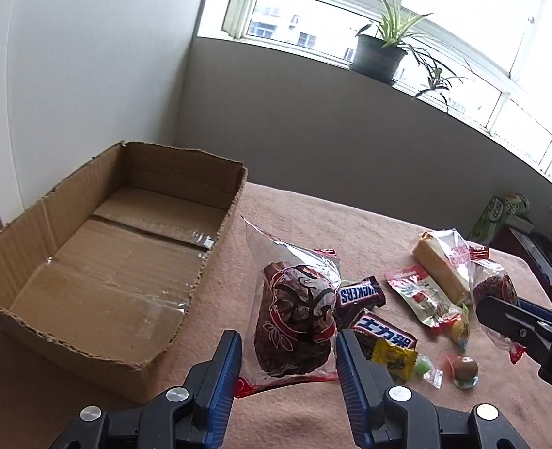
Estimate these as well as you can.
Query: Depth estimate for the point at (528,378), please. (in mm) No need to be exact.
Result: 239 mm.
Query: Need the farther of the point at (418,59) and the point at (457,425) from the camera.
Result: The point at (418,59).
Query: Say how far the point at (279,333) is from the point at (457,425). (in mm) No need to be exact.
Result: 70 mm.
Query: From the camera, how far is the point at (279,333) in mm? No need to be exact.
Result: 105 mm.
Query: Which one is more in the foreground, the point at (165,45) or the point at (524,253)?
Result: The point at (165,45).
Query: The point at (206,59) is less than 1300 mm from camera, true? Write 1 for yes and 0 for no.
Result: 1
